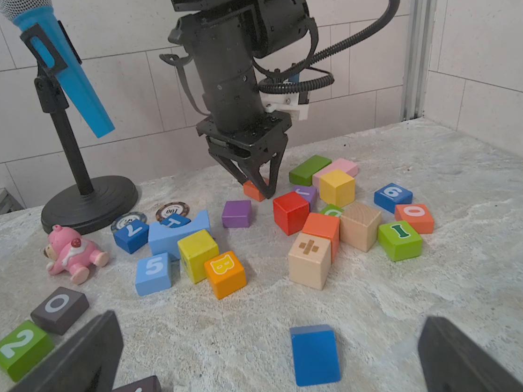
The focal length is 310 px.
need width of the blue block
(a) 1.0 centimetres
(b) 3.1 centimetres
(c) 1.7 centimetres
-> b
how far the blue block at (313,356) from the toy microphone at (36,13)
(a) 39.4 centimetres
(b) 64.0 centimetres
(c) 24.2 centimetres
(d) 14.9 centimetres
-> a
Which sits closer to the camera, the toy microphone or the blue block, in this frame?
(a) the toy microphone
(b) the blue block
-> b
